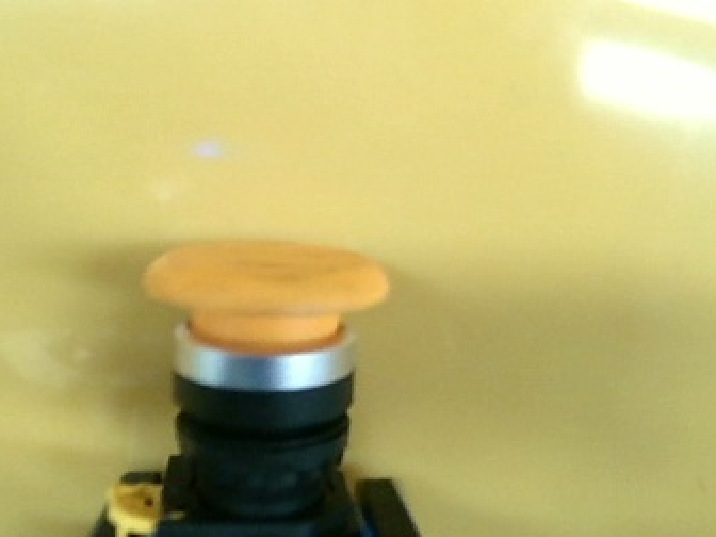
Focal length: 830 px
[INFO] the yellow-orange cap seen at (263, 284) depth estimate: 13.4 centimeters
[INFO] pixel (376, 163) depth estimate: 15.3 centimeters
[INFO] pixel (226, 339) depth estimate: 13.2 centimeters
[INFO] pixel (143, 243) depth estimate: 15.0 centimeters
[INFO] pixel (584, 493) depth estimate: 17.2 centimeters
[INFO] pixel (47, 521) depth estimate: 15.7 centimeters
